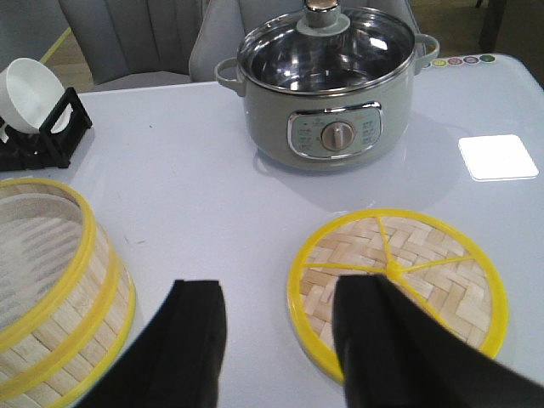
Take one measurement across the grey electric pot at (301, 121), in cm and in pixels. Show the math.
True size ≈ 25.5 cm
Edge pixels: (240, 47), (407, 120)
Size in pixels = √((407 − 240)² + (120 − 47)²) = 182 px
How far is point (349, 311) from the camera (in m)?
0.096
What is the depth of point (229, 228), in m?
0.553
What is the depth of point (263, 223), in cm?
55.4
